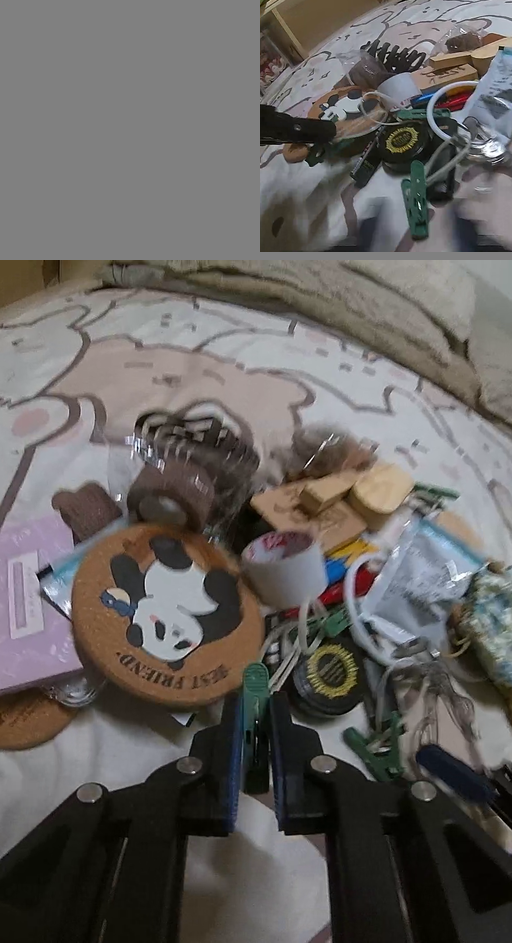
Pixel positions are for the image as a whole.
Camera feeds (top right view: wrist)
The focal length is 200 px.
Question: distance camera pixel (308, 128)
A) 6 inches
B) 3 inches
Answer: A)

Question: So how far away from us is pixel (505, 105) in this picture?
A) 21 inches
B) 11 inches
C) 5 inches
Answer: C)

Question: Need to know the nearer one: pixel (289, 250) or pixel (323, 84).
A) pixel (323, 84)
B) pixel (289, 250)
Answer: B)

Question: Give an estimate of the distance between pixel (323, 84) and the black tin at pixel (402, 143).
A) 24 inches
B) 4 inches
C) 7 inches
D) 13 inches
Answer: D)

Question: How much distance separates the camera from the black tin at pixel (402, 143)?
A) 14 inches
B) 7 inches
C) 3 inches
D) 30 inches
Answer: B)

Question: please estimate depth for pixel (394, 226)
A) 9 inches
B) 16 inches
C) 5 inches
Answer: C)

